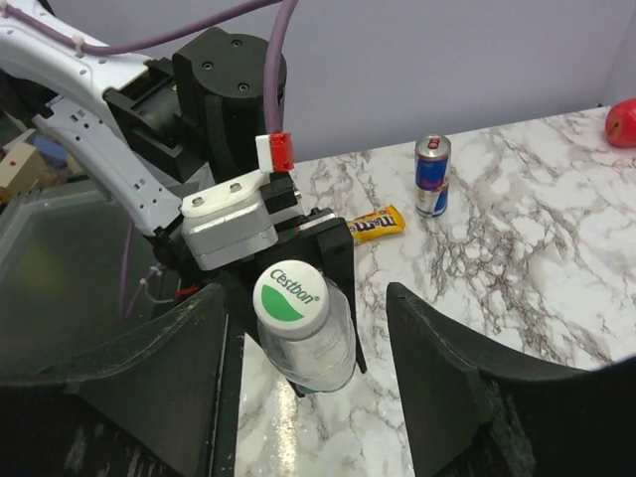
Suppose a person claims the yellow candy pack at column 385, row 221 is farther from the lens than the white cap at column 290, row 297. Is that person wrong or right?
right
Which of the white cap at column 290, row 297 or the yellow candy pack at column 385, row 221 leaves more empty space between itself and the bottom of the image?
the yellow candy pack
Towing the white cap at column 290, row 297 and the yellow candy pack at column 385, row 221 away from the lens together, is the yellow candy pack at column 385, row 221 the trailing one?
no
